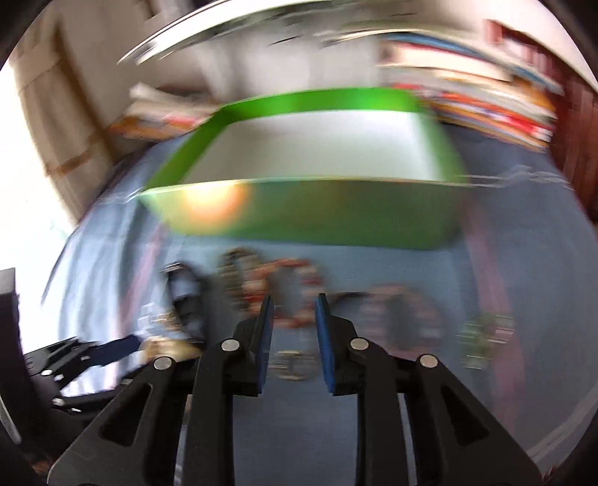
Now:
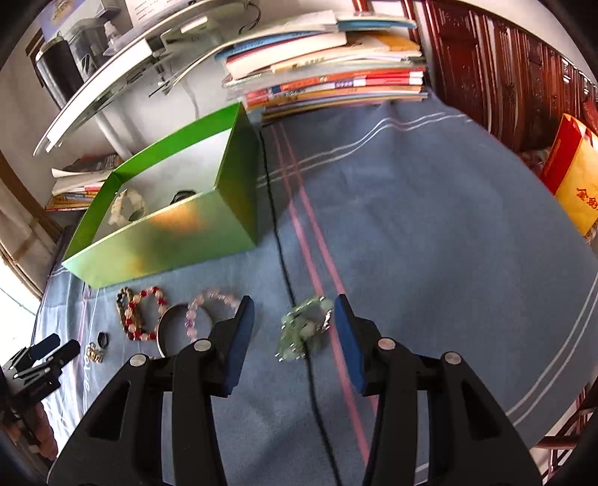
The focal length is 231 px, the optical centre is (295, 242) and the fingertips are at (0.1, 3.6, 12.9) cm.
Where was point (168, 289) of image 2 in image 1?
[318, 268]
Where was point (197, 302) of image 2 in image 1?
[384, 296]
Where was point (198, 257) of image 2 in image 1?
[358, 239]
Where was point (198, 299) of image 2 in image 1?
[385, 293]
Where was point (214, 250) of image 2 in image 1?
[386, 238]
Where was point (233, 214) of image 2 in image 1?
[447, 214]
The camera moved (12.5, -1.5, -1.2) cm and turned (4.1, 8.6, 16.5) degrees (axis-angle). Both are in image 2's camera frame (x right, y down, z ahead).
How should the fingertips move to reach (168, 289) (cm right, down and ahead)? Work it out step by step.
In image 1: (318, 268)
Lens distortion: too large to triangulate
Estimated depth ≈ 20.4 cm
Right of the camera ≈ -12.9 cm
Down from the camera ≈ 4.7 cm
Offset = (right, down, depth) - fingertips = (-12.9, 4.7, 20.4) - (0.1, 3.6, 12.9) = (-13.0, 1.1, 7.5) cm
Between the fingers? no
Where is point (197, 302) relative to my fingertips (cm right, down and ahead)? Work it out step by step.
In image 1: (384, 296)
Lens distortion: too large to triangulate
Estimated depth ≈ 17.4 cm
Right of the camera ≈ -8.1 cm
Down from the camera ≈ 4.9 cm
Offset = (right, down, depth) - fingertips = (-8.1, 4.9, 17.4) - (0.1, 3.6, 12.9) = (-8.2, 1.3, 4.5) cm
Between the fingers? no
